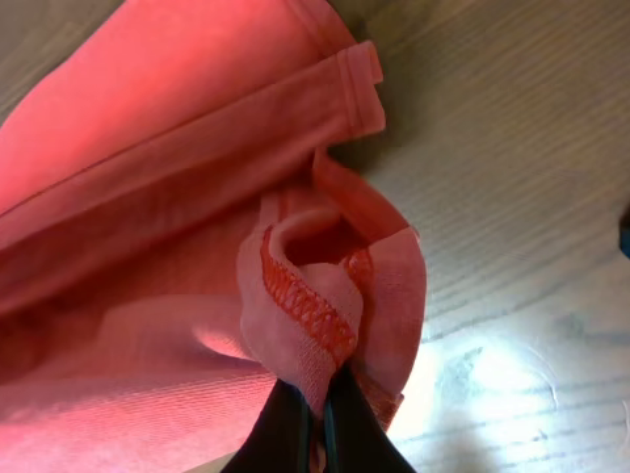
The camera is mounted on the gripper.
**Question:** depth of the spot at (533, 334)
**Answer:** ~0.259 m.

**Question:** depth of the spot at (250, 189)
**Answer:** ~0.252 m.

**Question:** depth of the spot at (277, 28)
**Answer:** ~0.230 m.

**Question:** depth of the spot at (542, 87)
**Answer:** ~0.221 m.

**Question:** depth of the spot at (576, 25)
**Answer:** ~0.210 m.

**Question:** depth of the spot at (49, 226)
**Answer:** ~0.279 m.

